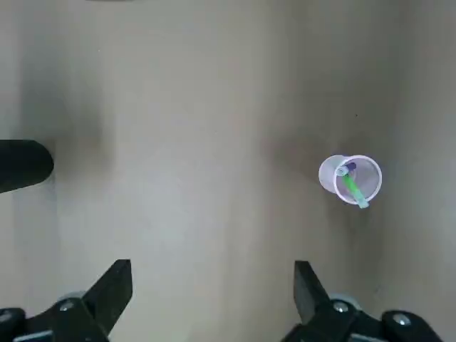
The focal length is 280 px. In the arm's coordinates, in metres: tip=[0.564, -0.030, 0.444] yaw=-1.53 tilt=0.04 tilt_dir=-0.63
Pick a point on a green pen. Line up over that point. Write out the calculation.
Green pen: at (354, 189)
Going straight down, the gripper lands at: (224, 178)
Gap right in the image ≈ 0.242 m
Gap up in the image ≈ -0.011 m
Image right, in the arm's axes = (cos(yaw), sin(yaw)) = (cos(-1.53), sin(-1.53)) = (0.041, -0.999)
Image up, in the arm's axes = (-sin(yaw), cos(yaw)) = (0.999, 0.041)
Move = gap right · image right + gap up · image up = 0.242 · (0.041, -0.999) + (-0.011) · (0.999, 0.041) = (-0.001, -0.242) m
Target = tip + move = (0.564, -0.030) + (-0.001, -0.242) = (0.563, -0.272) m
Distance to move = √((-0.001)² + (-0.242)²) = 0.242 m
Lined up before moving (within 0.02 m)? 0.242 ≥ 0.02, so no
